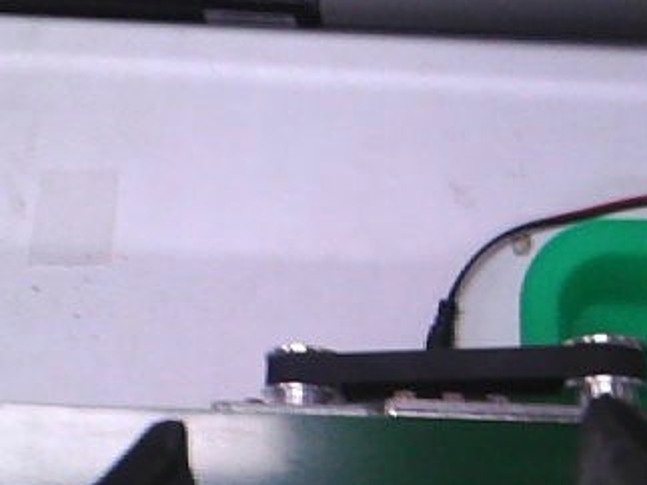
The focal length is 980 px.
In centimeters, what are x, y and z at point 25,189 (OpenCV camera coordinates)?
(-11.3, -2.0, 38.4)

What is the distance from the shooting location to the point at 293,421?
0.920ft

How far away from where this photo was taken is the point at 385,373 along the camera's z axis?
0.992ft

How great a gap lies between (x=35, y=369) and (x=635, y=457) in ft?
0.942

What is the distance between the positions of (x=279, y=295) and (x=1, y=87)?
0.472 ft

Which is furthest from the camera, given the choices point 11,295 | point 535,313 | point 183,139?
point 183,139

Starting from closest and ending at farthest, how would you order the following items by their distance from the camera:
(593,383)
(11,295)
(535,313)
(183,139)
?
(593,383), (535,313), (11,295), (183,139)

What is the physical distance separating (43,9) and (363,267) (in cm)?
17.2

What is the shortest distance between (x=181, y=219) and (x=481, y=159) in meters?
0.119

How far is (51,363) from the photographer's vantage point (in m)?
0.351

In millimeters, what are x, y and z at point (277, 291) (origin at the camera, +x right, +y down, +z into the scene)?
(-17, 18, 364)

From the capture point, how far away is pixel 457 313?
0.357 m

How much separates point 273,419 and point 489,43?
0.203 metres

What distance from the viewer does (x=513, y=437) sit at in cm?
27.7

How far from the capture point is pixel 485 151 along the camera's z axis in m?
0.387

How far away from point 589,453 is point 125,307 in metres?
0.275

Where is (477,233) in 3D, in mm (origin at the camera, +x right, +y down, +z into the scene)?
(59, -3, 372)

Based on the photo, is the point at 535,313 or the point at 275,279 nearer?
the point at 535,313

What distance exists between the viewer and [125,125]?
1.295ft

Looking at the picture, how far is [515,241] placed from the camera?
36.9 cm

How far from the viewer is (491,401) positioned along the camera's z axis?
0.956ft

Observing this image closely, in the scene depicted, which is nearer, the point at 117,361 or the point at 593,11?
the point at 117,361

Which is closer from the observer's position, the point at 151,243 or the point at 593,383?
the point at 593,383
